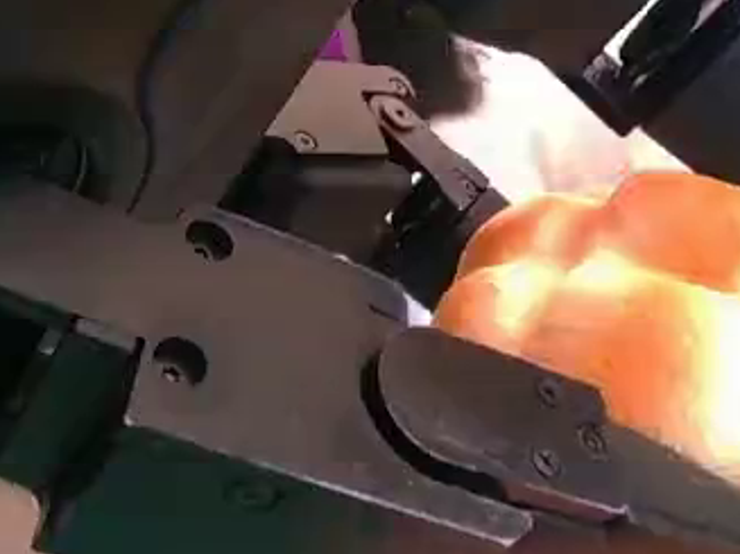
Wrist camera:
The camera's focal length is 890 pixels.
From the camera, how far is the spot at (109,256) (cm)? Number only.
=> 6.7
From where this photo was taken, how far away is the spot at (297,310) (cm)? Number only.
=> 7.4
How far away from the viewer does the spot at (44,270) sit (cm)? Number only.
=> 6.3
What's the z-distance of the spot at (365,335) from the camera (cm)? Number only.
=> 7.7
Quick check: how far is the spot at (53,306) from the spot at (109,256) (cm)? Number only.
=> 0.7
